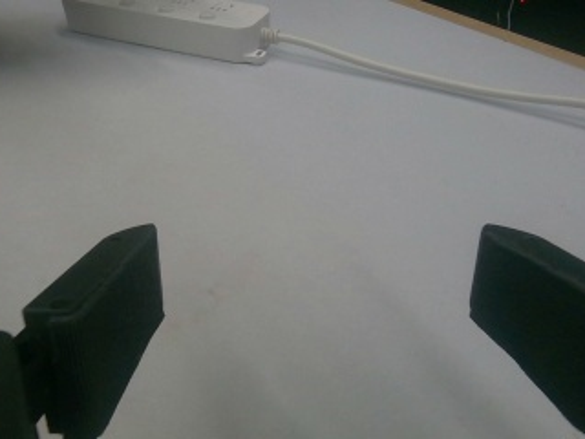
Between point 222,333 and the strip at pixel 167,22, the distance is 302 millimeters.
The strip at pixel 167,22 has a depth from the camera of 350 millimeters.
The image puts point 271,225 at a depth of 214 millimeters.
